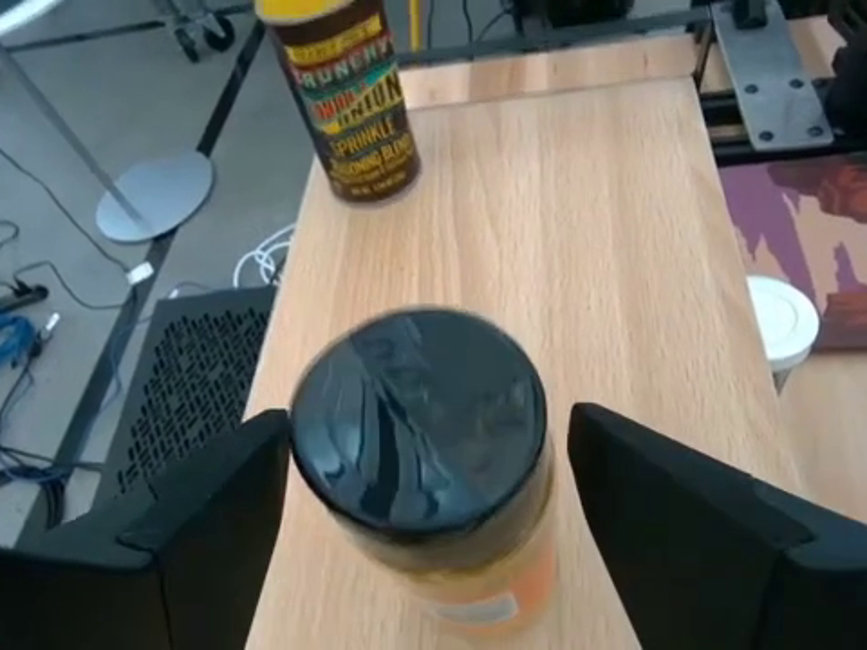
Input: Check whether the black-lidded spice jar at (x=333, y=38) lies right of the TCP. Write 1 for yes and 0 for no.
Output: 0
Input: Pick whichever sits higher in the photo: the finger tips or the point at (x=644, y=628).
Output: the finger tips
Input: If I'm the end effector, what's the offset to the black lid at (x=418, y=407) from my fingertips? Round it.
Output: 0 cm to the left, then 1 cm up, then 1 cm back
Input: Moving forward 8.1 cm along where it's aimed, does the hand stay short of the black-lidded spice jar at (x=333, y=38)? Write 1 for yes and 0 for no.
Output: 1
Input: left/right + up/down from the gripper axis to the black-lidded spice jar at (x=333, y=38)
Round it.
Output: 3 cm to the left, then 8 cm up
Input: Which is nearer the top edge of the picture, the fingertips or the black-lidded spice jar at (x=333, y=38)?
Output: the black-lidded spice jar at (x=333, y=38)
